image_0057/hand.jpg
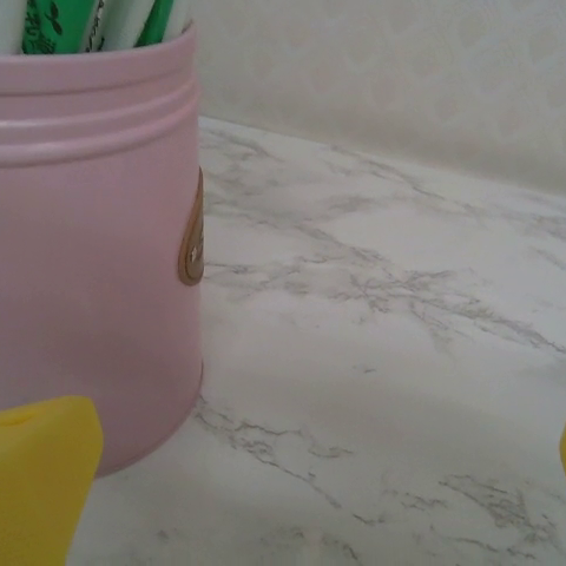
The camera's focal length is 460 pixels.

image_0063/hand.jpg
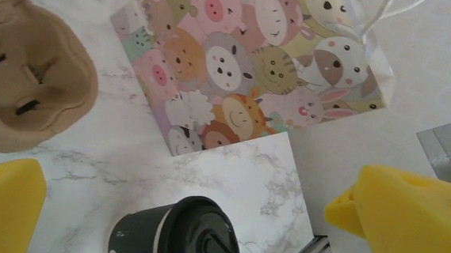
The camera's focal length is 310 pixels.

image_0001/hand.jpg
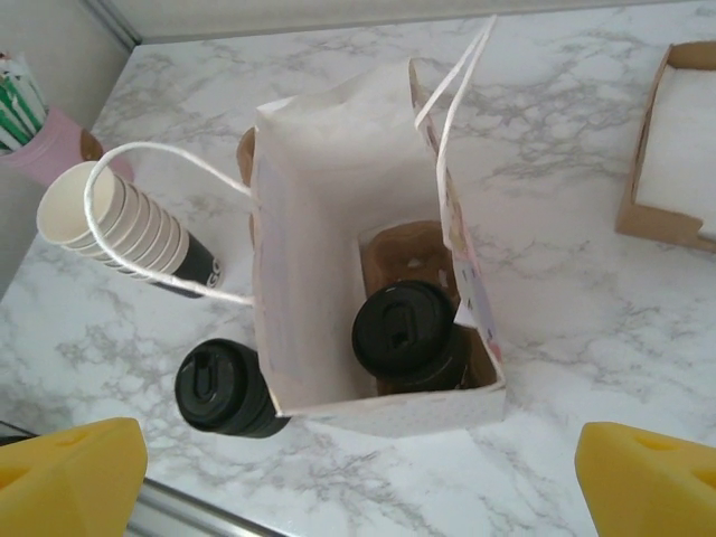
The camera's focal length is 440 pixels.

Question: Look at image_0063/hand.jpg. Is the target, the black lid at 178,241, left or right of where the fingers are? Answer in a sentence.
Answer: The black lid at 178,241 is positioned to the gripper's left.

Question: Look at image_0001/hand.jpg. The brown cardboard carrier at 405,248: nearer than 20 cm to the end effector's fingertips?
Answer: Nope.

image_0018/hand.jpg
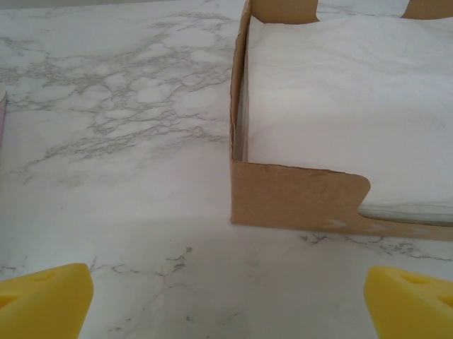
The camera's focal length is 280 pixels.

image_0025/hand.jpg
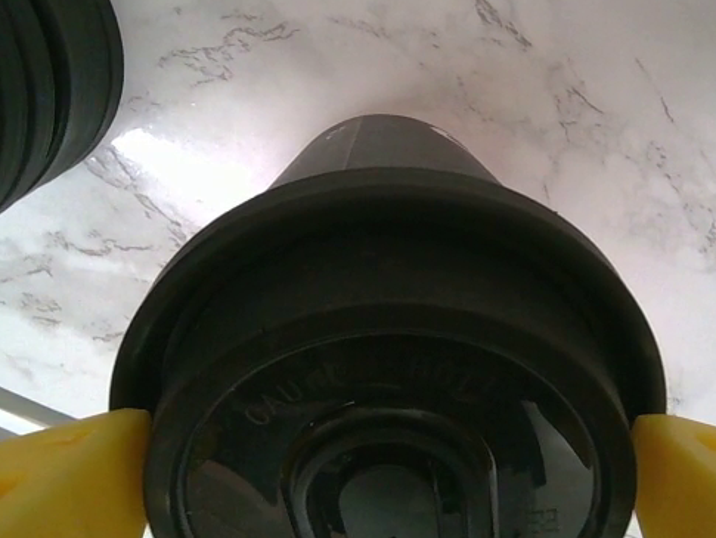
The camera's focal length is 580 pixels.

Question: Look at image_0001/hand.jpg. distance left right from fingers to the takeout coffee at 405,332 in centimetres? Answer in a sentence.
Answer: Compared with the fingertips, the takeout coffee at 405,332 sits off to the side by 3 cm right.

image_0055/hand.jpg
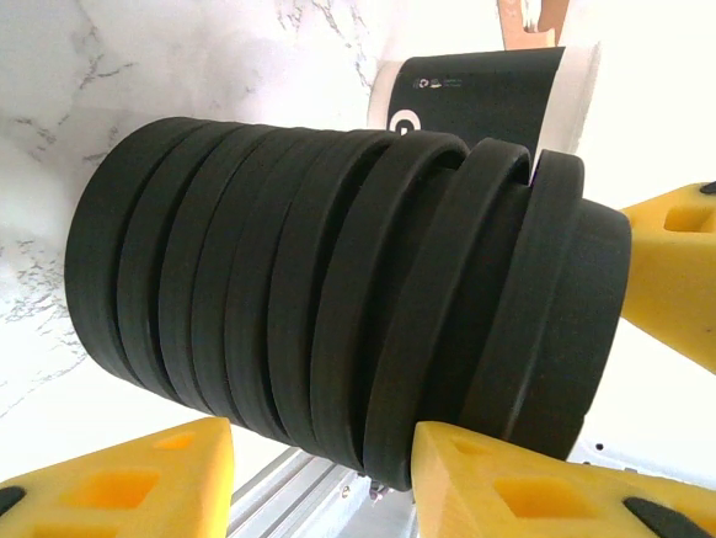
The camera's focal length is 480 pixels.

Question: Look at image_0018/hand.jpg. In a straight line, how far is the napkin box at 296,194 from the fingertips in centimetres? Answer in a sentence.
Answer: From the end effector fingertips to the napkin box at 296,194 it is 6 cm.

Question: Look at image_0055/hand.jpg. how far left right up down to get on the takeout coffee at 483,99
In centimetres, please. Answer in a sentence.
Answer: To center the takeout coffee at 483,99 on the tool axis, the gripper moves 8 cm right and 4 cm up.

